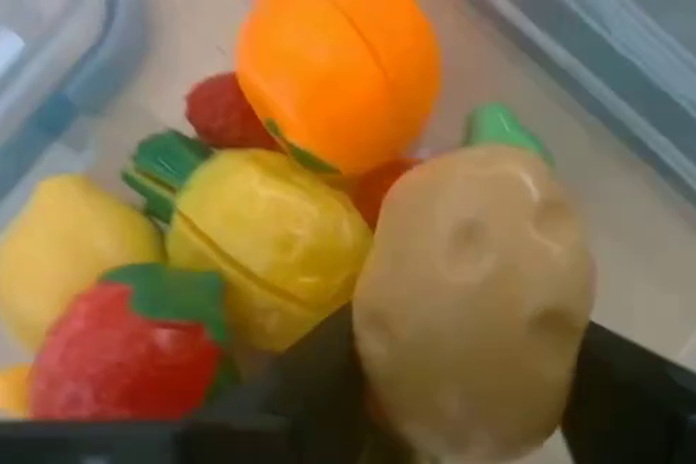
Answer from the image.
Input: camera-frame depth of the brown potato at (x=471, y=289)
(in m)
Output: 0.076
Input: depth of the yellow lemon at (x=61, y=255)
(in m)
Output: 0.114
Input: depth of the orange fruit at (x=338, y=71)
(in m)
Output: 0.109
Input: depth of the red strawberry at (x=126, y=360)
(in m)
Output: 0.086
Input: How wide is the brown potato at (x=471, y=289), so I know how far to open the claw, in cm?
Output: 4.2
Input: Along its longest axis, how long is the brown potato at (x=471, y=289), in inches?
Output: 2.4
